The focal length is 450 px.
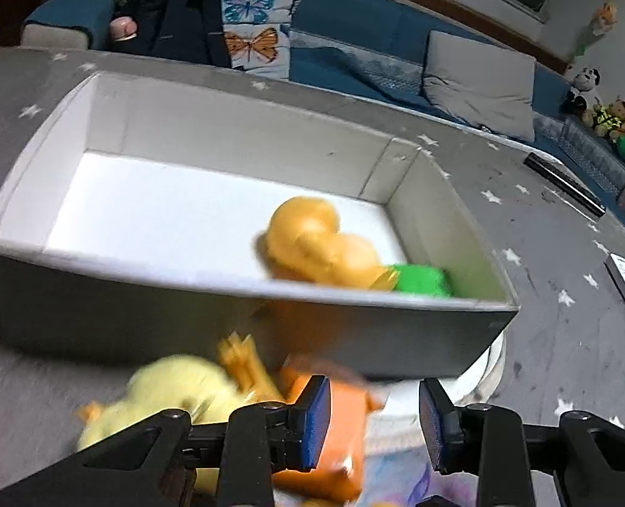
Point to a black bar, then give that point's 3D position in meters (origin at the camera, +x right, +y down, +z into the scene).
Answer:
(563, 181), at (0.408, -0.124, 0.655)

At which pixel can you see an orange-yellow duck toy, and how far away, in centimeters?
(317, 249), 26.0 centimeters

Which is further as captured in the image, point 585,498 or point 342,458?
point 342,458

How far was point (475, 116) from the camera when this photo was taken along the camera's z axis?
6.150 ft

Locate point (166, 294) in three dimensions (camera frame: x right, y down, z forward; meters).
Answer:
(-0.060, 0.016, 0.179)

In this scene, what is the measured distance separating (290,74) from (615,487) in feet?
5.479

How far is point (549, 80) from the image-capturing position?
2112 millimetres

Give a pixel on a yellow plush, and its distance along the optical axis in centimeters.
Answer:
(172,398), 15.5 centimeters

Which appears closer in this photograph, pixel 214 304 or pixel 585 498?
pixel 585 498

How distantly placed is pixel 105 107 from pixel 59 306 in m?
0.185

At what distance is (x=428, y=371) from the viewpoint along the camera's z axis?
26.6cm

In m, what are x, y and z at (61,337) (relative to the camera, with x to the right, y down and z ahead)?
(-0.123, 0.038, 0.192)

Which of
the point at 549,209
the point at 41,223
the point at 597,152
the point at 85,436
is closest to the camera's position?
the point at 85,436

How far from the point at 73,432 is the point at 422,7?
2.450m

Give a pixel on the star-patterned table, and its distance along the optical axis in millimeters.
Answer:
(555,239), 497 millimeters

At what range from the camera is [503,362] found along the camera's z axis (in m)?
0.302

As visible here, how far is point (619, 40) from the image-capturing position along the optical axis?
77.62 inches

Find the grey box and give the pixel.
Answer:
(252, 298)

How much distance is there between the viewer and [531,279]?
403mm

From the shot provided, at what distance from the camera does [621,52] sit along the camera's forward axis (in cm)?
196.3

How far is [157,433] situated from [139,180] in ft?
0.884

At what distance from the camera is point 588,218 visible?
60.9 cm
